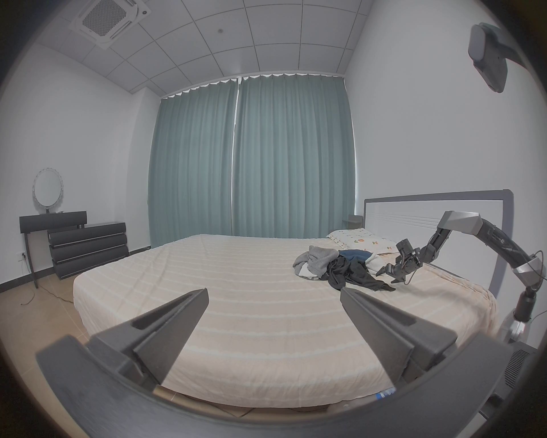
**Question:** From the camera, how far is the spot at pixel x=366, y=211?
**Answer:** 1505 mm

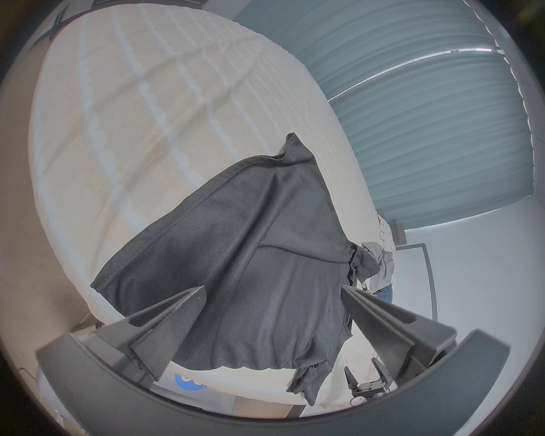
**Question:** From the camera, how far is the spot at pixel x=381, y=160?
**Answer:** 1204 mm

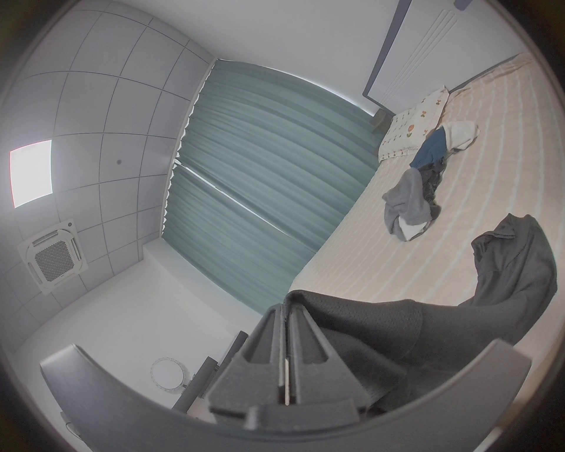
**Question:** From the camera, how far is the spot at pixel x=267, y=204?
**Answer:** 1862 mm

